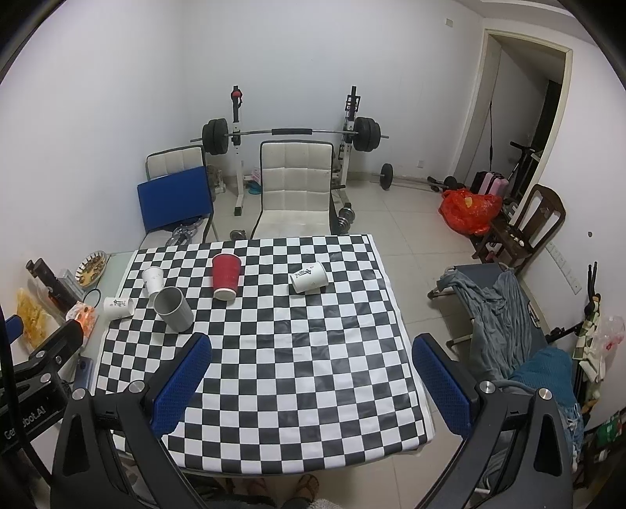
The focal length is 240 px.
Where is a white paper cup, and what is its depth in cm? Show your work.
Pixel: (312, 278)
Edges: (293, 286), (325, 271)
Span in pixels = sqrt((325 - 293)^2 + (286 - 271)^2) = 35 px
True span ≈ 10.2 cm
Depth = focal length * true span / span in pixels = 240 * 10.2 / 35 = 69.9 cm
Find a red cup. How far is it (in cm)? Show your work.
Pixel: (227, 266)
Edges: (226, 253), (226, 300)
Span in pixels = 300 - 253 = 47 px
True span ≈ 13.8 cm
Depth = focal length * true span / span in pixels = 240 * 13.8 / 47 = 70.5 cm
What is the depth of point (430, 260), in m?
1.953
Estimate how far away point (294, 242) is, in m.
0.864
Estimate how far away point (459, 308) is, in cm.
162.9
